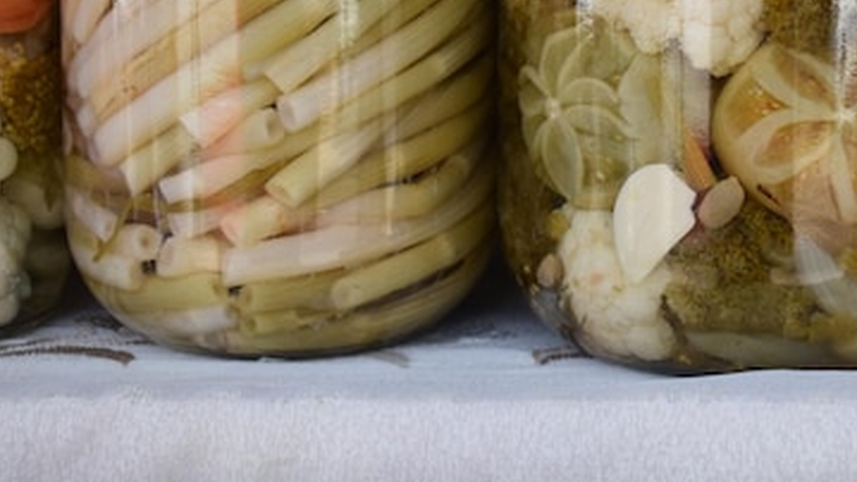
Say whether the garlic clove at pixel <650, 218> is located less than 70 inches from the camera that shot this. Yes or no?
yes
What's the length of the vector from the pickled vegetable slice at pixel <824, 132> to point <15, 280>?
I get 10.4 inches.
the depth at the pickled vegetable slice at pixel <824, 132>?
The pickled vegetable slice at pixel <824, 132> sits about 30.9 inches away.
